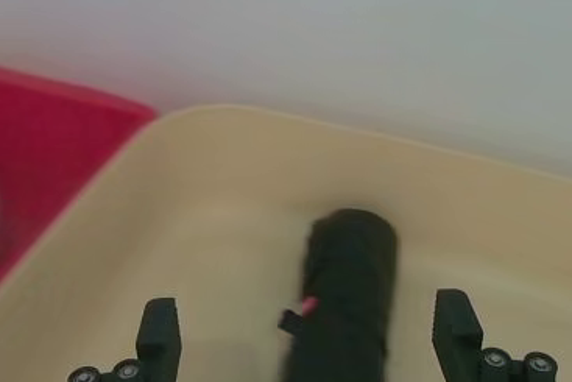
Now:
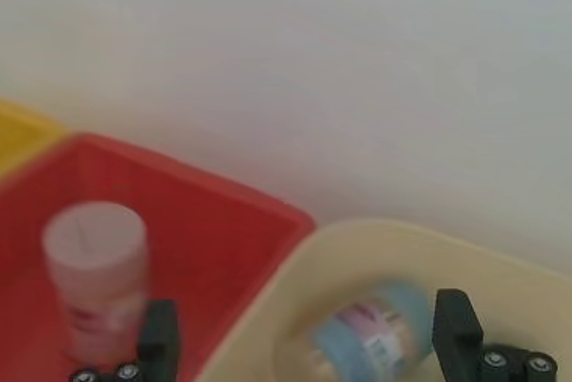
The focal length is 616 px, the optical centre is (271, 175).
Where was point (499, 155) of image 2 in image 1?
[290, 43]
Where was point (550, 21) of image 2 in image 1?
out of view
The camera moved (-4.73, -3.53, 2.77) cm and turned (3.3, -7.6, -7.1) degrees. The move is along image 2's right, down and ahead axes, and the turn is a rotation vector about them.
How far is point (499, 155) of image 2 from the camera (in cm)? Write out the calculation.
Same point in image 1: (290, 43)
Lens distortion: small
Without the rotation = (290, 43) rotated by (-3.3, 7.6, 7.1) degrees = (386, 86)
Shift in x = 386 - 499 = -113 px
Pixels from centre = 386 - 271 = 115 px
Depth = (focal length * move right - pixels from centre * move ahead) / shift = (616 * (-4.73) - 115 * 2.77) / (-113) = (-2913.68 - 318.55) / (-113) = -3232.23 / (-113) = 28.6 cm
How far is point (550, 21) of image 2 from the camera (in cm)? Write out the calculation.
Same point in image 1: out of view, so can't triangulate
Estimated depth ≈ 24.4 cm
